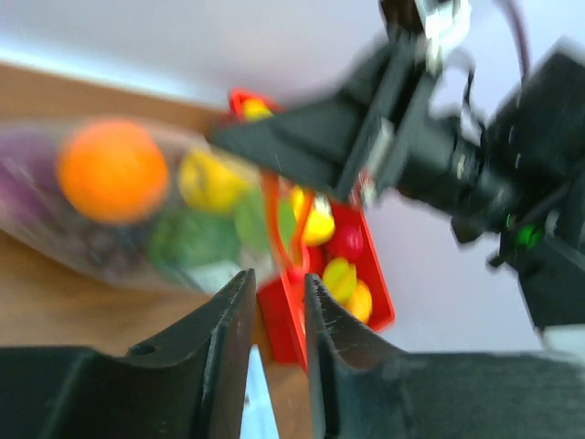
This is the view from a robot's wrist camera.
Question: distance from camera to point (x=319, y=336) (mm)? No need to be exact.
Answer: It's about 84 millimeters away.

Question: If I'm looking through this camera, how far away is point (x=462, y=339) (mm)? No need to be exact.
Answer: 703 millimeters or so.

Question: I'm wondering how far point (x=462, y=339) is from point (x=288, y=151). Report lengths in mm. No need to be exact.
Answer: It's about 660 millimeters.

